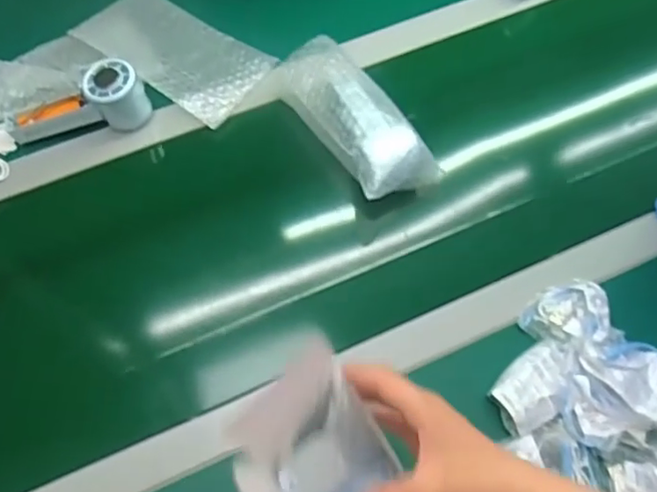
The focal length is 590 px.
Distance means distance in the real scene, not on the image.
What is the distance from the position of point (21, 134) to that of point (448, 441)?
1.837 ft

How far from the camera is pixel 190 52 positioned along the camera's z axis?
0.700m

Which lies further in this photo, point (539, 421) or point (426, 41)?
point (426, 41)

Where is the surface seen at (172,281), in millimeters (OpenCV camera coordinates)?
(-257, 59, 967)

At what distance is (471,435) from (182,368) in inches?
28.04

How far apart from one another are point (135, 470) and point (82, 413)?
42.2cm

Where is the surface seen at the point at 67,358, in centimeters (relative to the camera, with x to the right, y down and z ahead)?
(-39.1, 16.8, 87.8)

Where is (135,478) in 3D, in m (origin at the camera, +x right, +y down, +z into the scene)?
(-0.172, 0.207, 0.522)

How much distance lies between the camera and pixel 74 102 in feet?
2.104

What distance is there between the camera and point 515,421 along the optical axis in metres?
0.510

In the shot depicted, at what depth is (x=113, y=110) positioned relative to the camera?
0.648m

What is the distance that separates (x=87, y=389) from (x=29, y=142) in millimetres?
419

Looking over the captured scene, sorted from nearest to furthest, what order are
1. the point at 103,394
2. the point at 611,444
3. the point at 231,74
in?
1. the point at 611,444
2. the point at 231,74
3. the point at 103,394

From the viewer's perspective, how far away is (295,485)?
1.147 feet

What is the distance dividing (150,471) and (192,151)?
0.398 meters

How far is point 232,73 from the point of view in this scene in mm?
685

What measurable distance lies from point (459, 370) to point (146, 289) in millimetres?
574

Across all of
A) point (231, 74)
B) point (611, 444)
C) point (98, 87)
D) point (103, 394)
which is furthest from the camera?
point (103, 394)

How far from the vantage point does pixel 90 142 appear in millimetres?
659

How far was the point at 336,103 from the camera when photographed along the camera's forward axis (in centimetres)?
62.0

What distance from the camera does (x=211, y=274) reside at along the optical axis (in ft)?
3.368

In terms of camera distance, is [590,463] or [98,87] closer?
[590,463]
